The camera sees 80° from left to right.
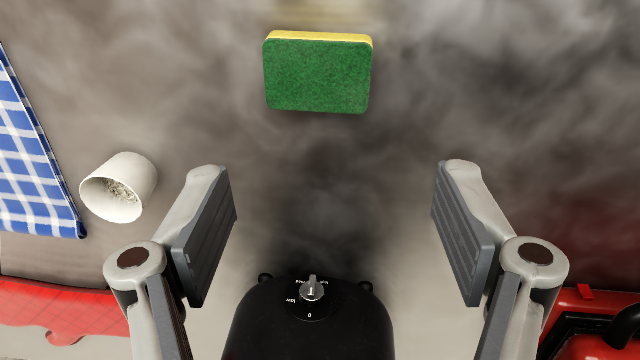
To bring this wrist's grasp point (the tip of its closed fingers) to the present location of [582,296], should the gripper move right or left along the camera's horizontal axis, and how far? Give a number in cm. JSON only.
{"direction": "right", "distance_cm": 31.9}

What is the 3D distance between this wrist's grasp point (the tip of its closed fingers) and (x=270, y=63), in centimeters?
23.2

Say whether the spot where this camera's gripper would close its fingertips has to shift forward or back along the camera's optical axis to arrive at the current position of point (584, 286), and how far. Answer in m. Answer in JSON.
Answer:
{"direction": "forward", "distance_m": 0.347}

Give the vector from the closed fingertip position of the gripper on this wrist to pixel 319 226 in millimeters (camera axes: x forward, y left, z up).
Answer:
(354, 5, -51)

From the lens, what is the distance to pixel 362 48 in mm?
321

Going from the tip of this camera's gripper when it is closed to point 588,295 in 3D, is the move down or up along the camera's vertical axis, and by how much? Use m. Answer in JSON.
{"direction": "down", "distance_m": 0.134}

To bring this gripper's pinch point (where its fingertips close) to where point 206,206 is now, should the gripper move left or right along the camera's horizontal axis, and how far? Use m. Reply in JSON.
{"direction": "left", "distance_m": 0.039}

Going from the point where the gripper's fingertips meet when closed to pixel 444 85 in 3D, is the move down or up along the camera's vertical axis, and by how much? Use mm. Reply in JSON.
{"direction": "up", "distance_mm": 98}

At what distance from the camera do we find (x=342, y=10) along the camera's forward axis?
1.098 feet

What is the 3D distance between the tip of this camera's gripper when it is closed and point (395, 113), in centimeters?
27.3

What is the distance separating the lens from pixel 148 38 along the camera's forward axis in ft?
1.194

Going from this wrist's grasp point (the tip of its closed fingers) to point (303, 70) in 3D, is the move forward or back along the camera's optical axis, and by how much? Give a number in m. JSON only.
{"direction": "forward", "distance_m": 0.200}

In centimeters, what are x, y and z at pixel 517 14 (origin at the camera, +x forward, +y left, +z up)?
(32.5, -16.7, 14.0)

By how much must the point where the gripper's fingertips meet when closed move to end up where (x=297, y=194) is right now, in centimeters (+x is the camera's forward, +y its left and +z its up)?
(32.6, 3.1, -0.9)

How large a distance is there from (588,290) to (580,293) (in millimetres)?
12

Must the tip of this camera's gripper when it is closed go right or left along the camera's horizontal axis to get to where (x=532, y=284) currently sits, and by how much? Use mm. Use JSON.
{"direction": "right", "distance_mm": 45}

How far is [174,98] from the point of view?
0.399m

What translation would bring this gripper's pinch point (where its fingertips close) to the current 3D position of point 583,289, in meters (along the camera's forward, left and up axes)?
(0.345, -0.325, -0.129)

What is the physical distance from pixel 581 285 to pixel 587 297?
17mm
